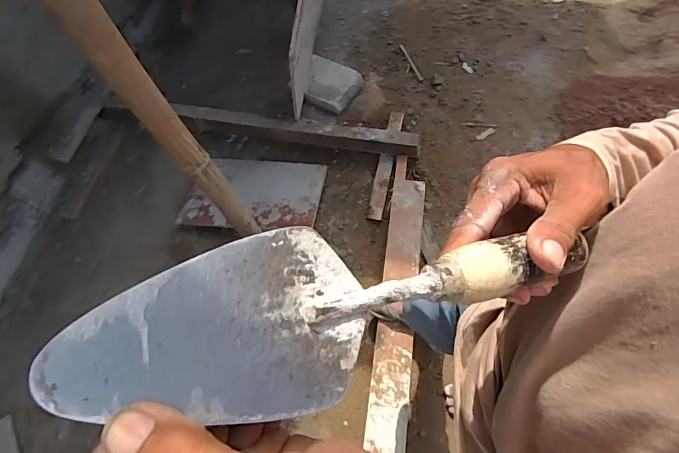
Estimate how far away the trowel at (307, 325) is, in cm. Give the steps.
Endpoints: (35, 402), (524, 241)
Real span ≈ 26.5 cm
Apparent span = √((524 - 35)² + (402 - 241)²) = 515 px
Focal length ≈ 410 px
Distance from the camera = focal length · real span / apparent span = 410 · 26.5 / 515 = 21.1 cm
